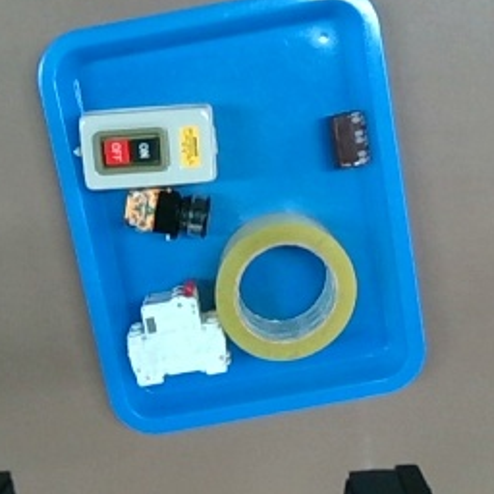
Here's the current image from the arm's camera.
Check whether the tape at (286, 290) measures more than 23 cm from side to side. no
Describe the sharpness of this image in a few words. Slightly soft and low-resolution
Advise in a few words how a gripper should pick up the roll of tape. Grip its ring wall gently
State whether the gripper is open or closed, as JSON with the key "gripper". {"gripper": "open"}
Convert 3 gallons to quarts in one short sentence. Three gallons is 12 quarts.
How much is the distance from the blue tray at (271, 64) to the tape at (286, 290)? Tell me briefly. Approximately 18.7 cm.
